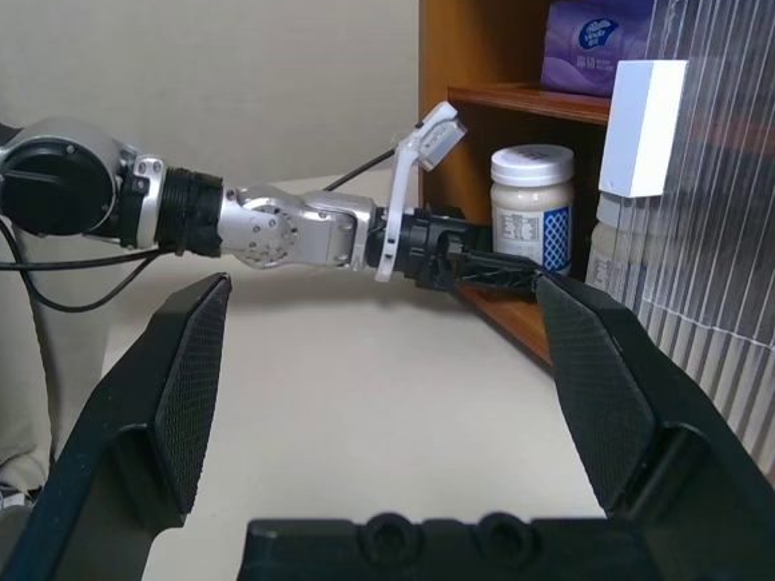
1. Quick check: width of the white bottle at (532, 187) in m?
About 0.048 metres.
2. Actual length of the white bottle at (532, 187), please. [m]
About 0.076 metres.
